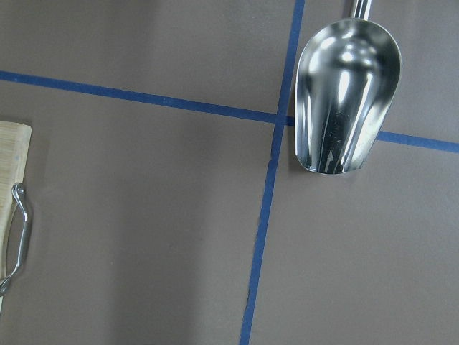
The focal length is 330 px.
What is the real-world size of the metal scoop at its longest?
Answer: Approx. 14.5cm
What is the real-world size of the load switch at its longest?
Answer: I can't find the load switch in this picture.
